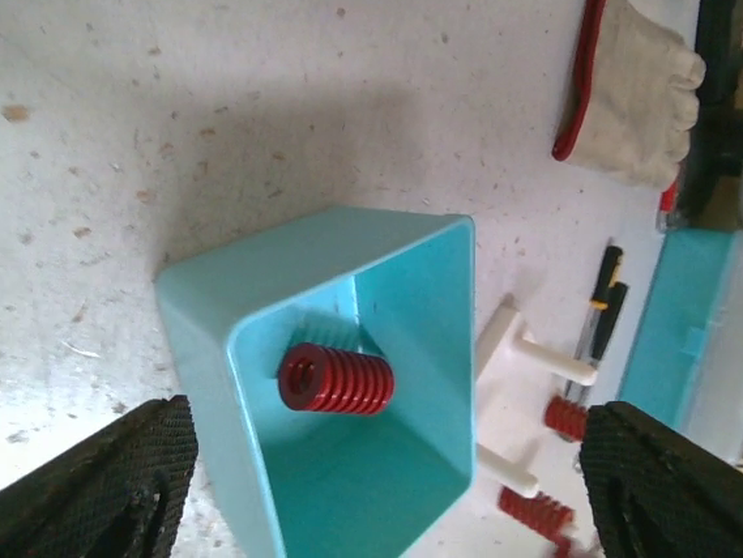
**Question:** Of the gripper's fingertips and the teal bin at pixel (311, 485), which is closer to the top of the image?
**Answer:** The gripper's fingertips.

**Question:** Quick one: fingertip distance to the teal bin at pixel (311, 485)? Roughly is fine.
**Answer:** Approximately 179 millimetres.

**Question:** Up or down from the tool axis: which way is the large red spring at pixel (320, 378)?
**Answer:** Down.

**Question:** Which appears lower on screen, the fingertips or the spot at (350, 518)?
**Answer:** The spot at (350, 518).

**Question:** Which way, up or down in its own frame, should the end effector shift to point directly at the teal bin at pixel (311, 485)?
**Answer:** Down.

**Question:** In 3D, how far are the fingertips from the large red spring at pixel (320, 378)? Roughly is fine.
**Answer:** About 126 millimetres.

